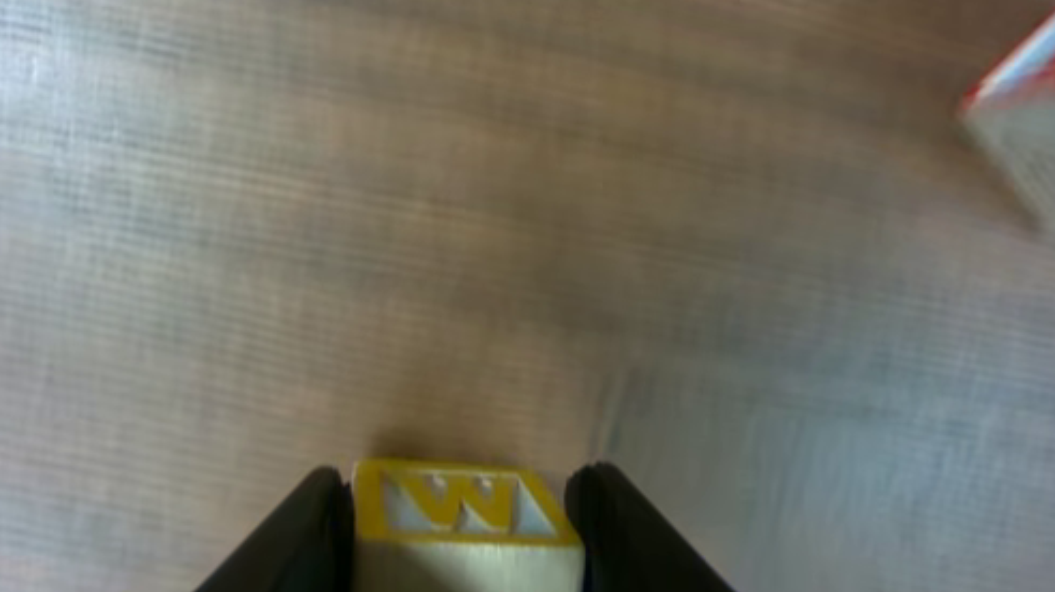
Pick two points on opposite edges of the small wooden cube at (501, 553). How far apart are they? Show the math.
Real size ≈ 2.7 cm
Edge pixels: (355, 549), (584, 556)
Size in pixels = √((584 − 355)² + (556 − 549)²) = 229 px
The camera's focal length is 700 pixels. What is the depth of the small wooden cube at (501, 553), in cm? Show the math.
Distance = focal length × real size / size in pixels = 700 × 2.7 / 229 = 8.3 cm
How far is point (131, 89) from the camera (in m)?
0.11
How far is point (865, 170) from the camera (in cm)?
12.3
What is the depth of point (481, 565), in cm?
8.2
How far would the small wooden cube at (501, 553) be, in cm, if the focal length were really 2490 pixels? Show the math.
Distance = focal length × real size / size in pixels = 2490 × 2.7 / 229 = 29.4 cm
